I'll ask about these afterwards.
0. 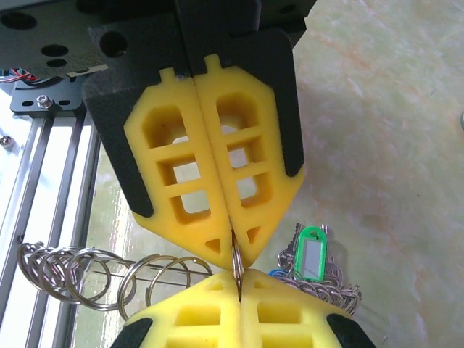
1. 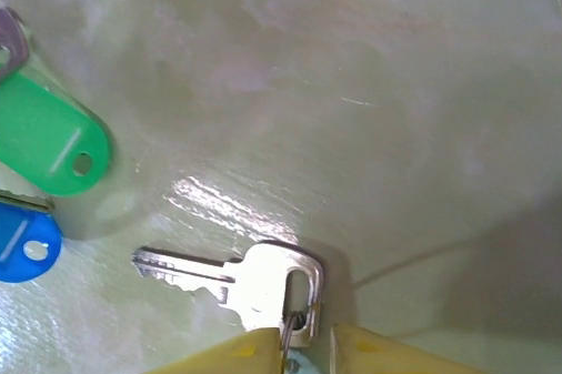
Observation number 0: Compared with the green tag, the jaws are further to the left in the image.
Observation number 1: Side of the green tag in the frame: left.
